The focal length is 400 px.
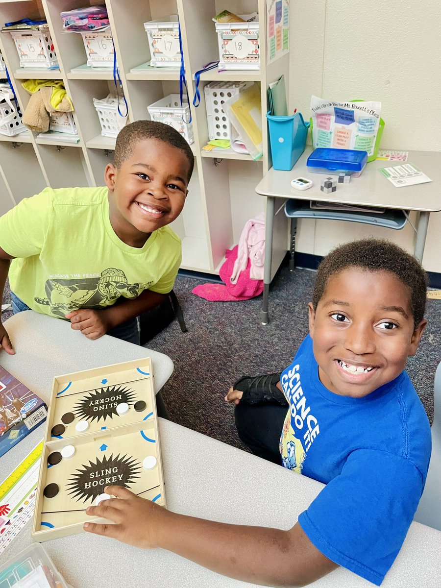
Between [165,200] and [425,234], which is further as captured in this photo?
[425,234]

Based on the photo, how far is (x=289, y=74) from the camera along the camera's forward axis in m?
1.98

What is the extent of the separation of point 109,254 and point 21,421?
1.75 feet

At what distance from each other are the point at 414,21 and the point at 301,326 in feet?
4.70

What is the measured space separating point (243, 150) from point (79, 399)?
152cm

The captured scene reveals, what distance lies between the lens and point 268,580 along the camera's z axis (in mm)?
591

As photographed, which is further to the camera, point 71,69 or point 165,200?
point 71,69

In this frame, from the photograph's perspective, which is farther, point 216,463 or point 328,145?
point 328,145

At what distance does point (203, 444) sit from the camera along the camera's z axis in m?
0.78

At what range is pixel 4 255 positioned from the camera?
1.14m

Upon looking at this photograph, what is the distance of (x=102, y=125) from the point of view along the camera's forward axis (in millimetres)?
2307

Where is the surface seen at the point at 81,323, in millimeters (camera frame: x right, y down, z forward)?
(-371, 79, 1073)

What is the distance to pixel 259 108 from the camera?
1.99 metres

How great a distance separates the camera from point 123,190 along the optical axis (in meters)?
1.08

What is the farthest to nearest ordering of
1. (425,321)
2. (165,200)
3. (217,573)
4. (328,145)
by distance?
(328,145)
(165,200)
(425,321)
(217,573)

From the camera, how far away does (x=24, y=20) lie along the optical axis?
84.2 inches

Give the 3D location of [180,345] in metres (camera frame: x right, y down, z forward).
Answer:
(-0.21, 0.26, 2.07)

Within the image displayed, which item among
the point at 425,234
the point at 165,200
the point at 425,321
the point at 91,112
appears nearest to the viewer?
the point at 425,321

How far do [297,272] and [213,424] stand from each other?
1206 mm

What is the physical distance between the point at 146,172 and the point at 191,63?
1.02 meters

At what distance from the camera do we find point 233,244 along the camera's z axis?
265 centimetres

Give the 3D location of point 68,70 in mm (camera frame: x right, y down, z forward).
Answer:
(-791, -1161, 2088)

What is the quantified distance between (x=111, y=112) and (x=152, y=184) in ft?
4.60
